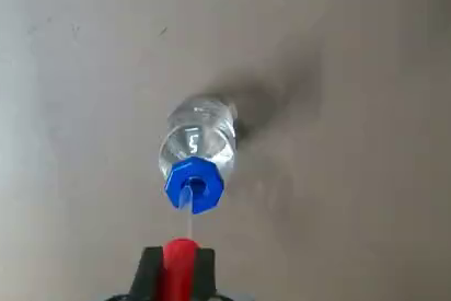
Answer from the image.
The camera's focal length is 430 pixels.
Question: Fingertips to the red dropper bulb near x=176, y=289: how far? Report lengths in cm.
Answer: It measures 2.4 cm.

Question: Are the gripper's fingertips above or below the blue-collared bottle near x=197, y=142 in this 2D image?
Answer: In the 2D image, the gripper's fingertips are below the blue-collared bottle near x=197, y=142.

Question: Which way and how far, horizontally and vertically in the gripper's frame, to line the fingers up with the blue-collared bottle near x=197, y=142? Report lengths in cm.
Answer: The gripper should go 0.4 cm right and 2.4 cm up.

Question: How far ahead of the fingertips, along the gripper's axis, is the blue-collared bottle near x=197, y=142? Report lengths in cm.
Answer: 13.6 cm ahead.

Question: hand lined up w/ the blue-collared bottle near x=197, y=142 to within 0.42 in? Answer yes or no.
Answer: No.

